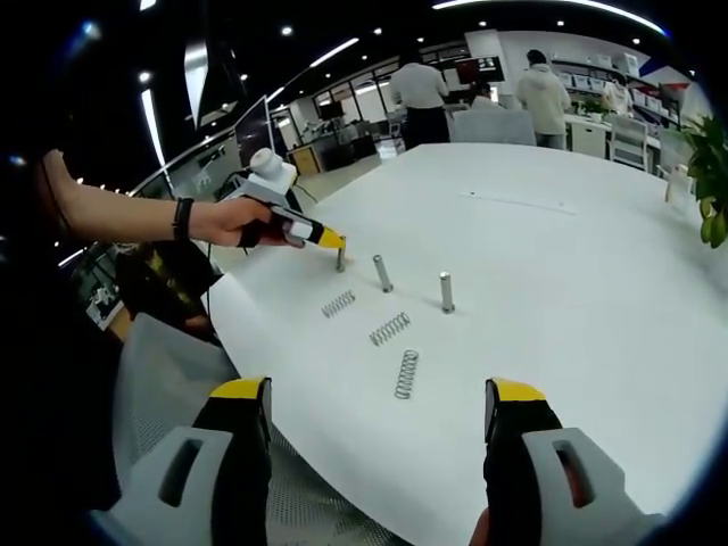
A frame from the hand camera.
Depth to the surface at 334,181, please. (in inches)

roughly 154 in

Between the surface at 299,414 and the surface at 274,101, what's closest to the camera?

the surface at 299,414

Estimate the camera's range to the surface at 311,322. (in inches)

roughly 14 in

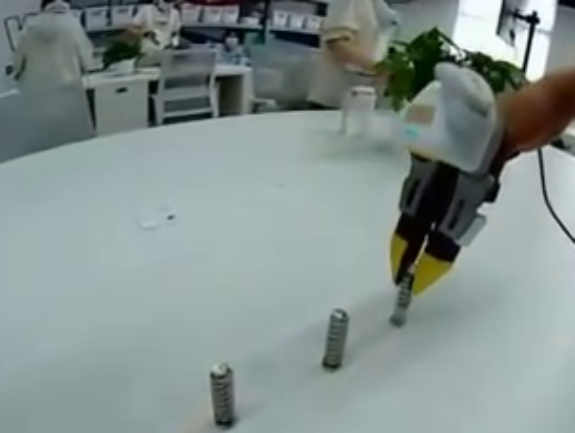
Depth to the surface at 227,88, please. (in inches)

roughly 128 in

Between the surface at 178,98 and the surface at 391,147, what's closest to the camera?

the surface at 391,147

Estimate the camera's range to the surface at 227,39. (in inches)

roughly 201 in

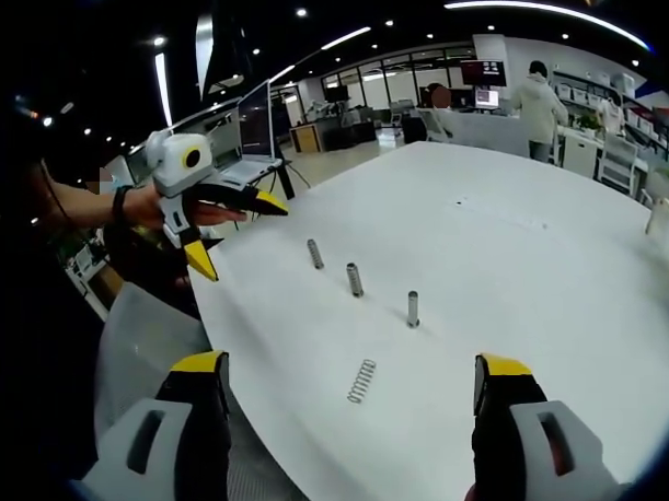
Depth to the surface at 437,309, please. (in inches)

roughly 11 in

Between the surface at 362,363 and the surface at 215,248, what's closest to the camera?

the surface at 362,363

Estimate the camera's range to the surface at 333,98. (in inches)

roughly 174 in

